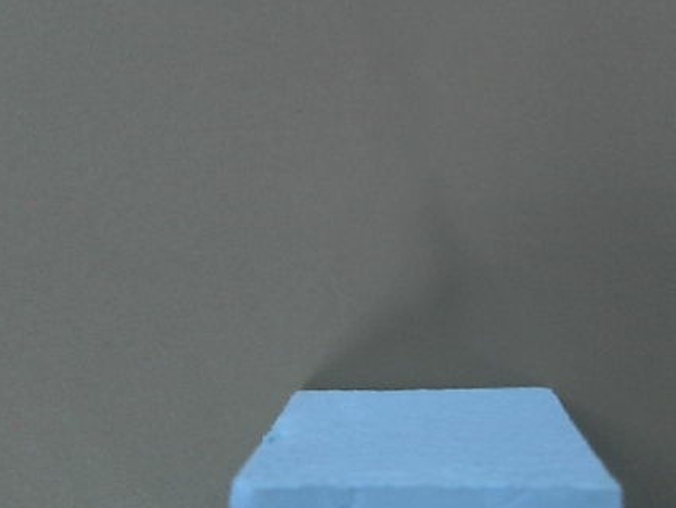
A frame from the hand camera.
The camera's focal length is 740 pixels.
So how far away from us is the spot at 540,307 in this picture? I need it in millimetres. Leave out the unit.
172
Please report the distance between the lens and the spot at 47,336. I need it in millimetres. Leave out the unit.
188
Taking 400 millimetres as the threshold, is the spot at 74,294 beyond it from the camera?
no
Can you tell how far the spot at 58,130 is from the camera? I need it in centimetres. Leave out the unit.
18.5
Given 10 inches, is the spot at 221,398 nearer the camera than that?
yes
